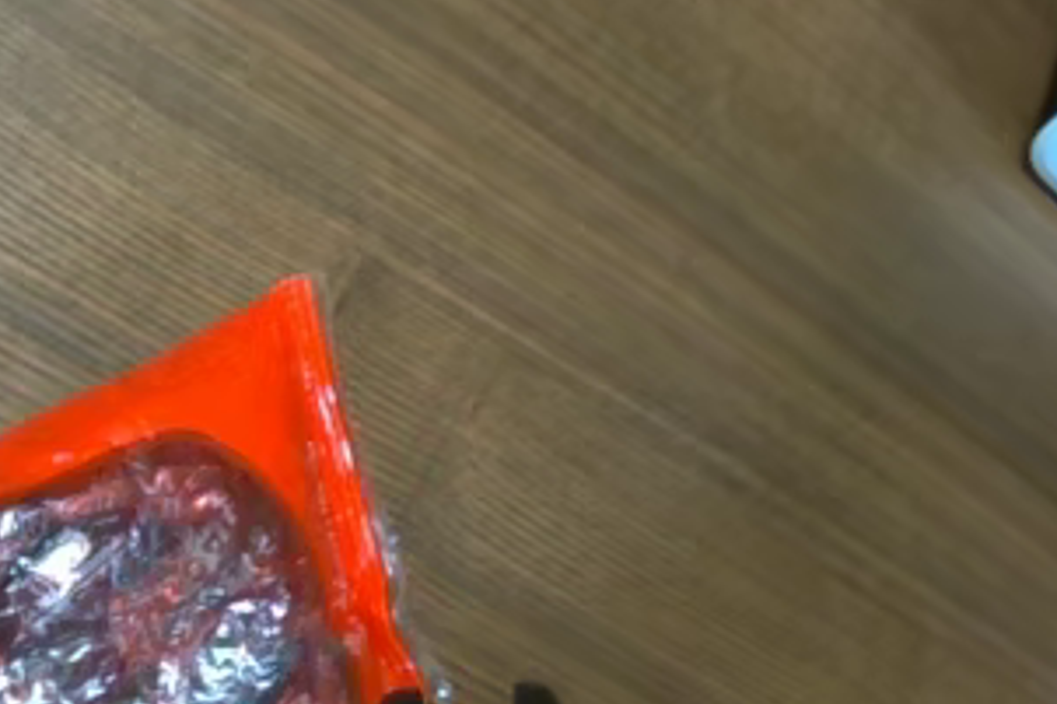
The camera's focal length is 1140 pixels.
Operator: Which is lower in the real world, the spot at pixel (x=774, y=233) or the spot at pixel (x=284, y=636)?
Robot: It's the spot at pixel (x=774, y=233).
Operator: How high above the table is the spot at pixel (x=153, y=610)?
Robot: It's 39 mm up.
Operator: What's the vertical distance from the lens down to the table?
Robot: The camera is at 217 mm.
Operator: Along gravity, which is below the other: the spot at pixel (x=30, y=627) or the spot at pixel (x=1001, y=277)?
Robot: The spot at pixel (x=1001, y=277) is lower.
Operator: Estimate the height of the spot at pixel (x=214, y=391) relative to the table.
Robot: It's 30 mm up.
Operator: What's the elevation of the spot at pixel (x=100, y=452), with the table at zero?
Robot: Its height is 32 mm.
